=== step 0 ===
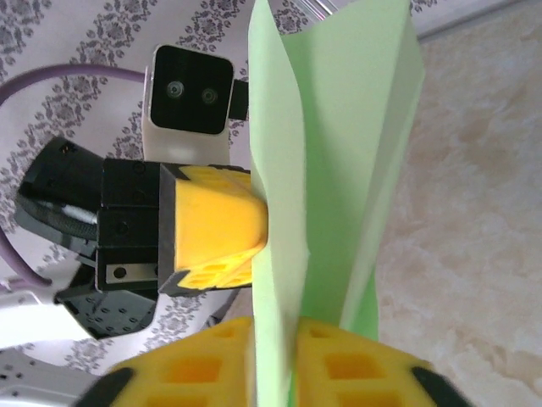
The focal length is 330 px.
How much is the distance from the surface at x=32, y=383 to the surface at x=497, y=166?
0.576 m.

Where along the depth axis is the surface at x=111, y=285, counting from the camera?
0.168 m.

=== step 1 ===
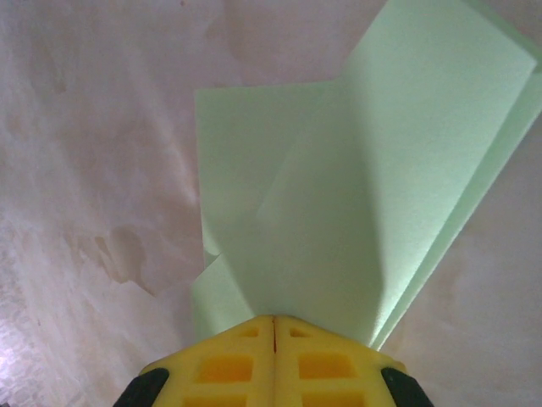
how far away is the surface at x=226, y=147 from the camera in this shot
0.090 m.

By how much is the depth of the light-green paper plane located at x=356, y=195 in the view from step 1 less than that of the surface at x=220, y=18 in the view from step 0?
0.613 m.

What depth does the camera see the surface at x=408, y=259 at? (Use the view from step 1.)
0.066 m.

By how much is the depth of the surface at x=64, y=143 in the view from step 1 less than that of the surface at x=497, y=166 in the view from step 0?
0.214 m.

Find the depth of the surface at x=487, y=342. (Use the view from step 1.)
0.062 m.

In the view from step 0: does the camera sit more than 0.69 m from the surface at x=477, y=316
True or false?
False.

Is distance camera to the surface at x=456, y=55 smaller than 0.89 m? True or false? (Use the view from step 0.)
True.

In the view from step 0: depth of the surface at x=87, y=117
0.632 m.

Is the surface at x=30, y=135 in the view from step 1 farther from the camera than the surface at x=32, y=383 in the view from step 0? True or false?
False.

